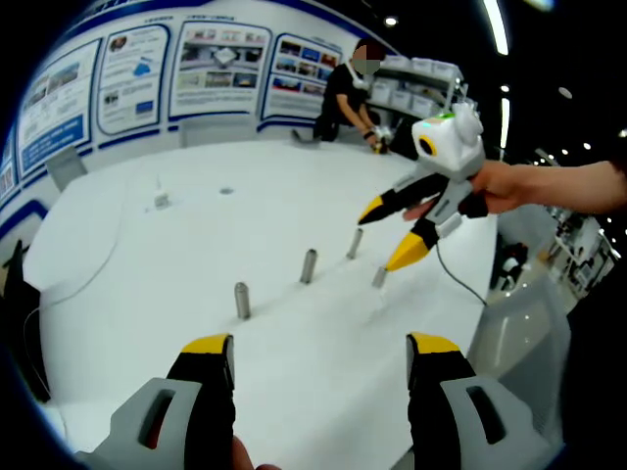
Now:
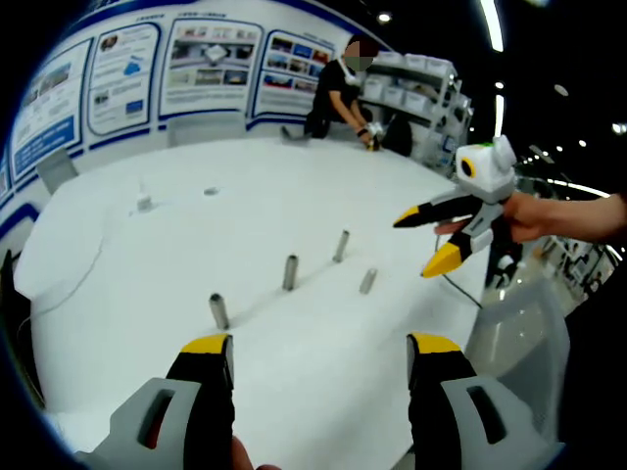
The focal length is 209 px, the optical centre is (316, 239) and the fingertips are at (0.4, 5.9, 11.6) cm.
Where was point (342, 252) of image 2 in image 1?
[356, 248]
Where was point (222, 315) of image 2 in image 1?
[245, 304]
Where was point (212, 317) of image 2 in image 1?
[234, 306]
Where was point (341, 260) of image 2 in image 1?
[355, 257]
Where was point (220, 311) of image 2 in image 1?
[244, 300]
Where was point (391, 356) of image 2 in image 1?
[396, 355]
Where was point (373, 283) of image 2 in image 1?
[384, 280]
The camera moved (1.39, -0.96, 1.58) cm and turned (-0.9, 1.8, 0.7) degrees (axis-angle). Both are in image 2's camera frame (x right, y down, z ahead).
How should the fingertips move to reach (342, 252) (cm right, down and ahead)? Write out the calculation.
Match in image 1: (356, 248)
Lens distortion: small
With the camera's turn undone = (356, 248) rotated by (0.9, -1.8, -0.7) degrees = (349, 244)
Shift in y = 244 - 252 = -8 px, too small to triangulate
Depth ≈ 33.6 cm
Right of the camera = (x - centre x) · depth / focal length = (342 - 316) · 33.6 / 209 = 4.2 cm
Down from the camera = (y - centre y) · depth / focal length = (252 - 239) · 33.6 / 209 = 2.1 cm
Offset = (right, down, depth) - fingertips = (4.2, 2.1, 33.6) - (0.4, 5.9, 11.6) = (3.8, -3.8, 22.0) cm
Between the fingers? no
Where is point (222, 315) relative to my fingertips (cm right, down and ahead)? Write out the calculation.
Match in image 1: (245, 304)
Lens distortion: too large to triangulate
Depth ≈ 19.4 cm
Right of the camera ≈ -9.9 cm
Down from the camera ≈ 8.1 cm
Offset = (right, down, depth) - fingertips = (-9.9, 8.1, 19.4) - (0.4, 5.9, 11.6) = (-10.3, 2.2, 7.8) cm
Between the fingers? no
